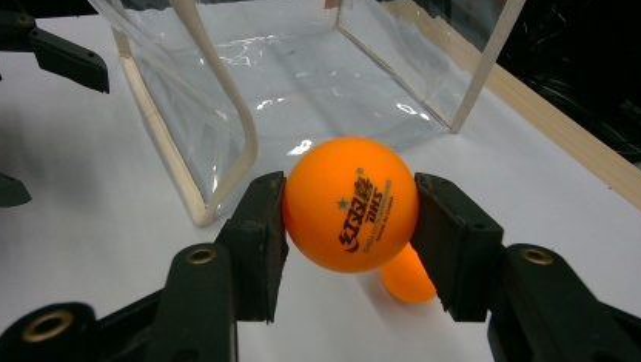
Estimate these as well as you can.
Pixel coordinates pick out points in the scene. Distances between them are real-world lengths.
distance from pixel (365, 133) to pixel (566, 53) is roughly 70.3 in
distance from pixel (312, 274) to pixel (225, 116) is roughly 6.2 in
distance from pixel (552, 99) to pixel (500, 74) is roughly 53.2 in
The range from the camera to pixel (194, 70) is 12.6 in.
Measured from the camera, pixel (312, 274) is 8.3 in away.
From the lens, pixel (225, 116) is about 11.3 in away.
Between pixel (365, 133) and pixel (566, 53), the lens is nearest to pixel (365, 133).
The camera sees pixel (500, 74) at a depth of 17.2 in.
